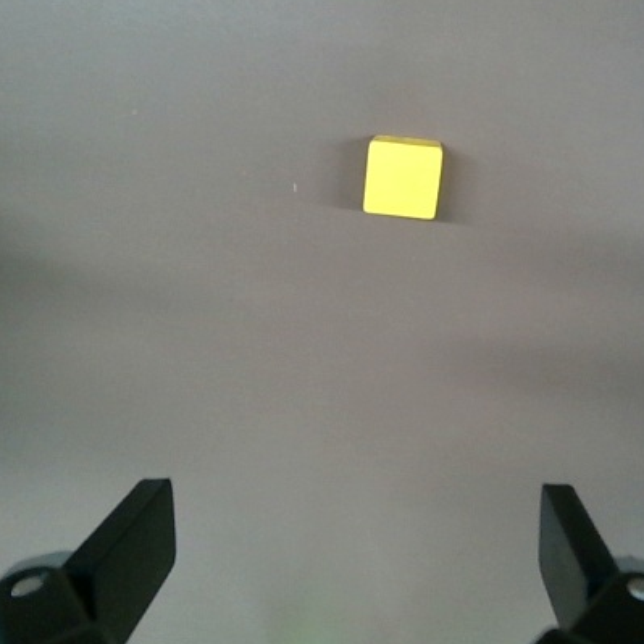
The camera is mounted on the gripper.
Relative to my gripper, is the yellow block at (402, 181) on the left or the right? right
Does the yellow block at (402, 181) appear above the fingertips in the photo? yes
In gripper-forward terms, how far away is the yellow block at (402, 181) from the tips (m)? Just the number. 0.275
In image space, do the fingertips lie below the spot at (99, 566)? no
